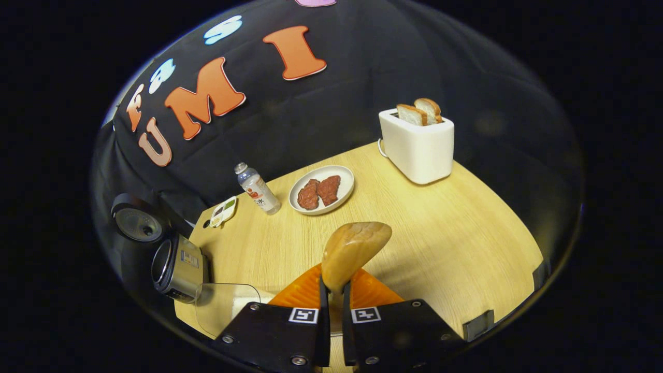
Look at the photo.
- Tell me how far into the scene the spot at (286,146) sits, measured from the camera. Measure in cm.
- approx. 65.2 cm
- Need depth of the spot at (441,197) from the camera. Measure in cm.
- approx. 32.0 cm
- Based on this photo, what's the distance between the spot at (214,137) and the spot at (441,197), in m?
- approx. 0.834 m
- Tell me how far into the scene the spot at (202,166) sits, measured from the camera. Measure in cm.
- approx. 63.1 cm
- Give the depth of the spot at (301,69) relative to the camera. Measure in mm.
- approx. 440 mm
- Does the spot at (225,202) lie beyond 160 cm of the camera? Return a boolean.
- false
